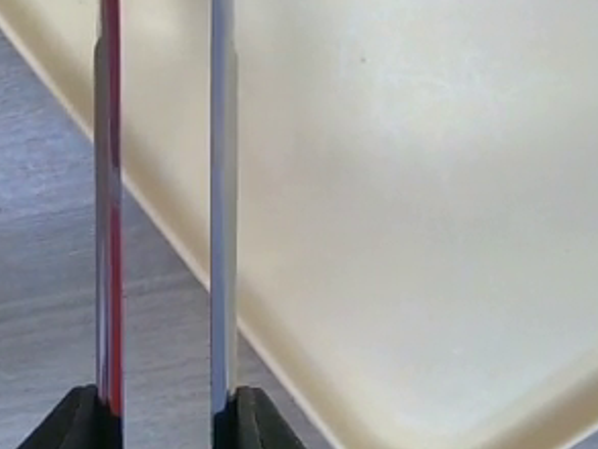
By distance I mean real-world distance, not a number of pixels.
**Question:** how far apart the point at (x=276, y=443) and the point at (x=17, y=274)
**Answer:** 0.137 m

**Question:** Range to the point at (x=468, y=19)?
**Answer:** 0.217 m

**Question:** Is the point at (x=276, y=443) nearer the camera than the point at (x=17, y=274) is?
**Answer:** yes

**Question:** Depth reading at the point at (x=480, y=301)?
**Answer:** 0.227 m

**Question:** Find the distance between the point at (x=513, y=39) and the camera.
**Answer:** 0.218 m

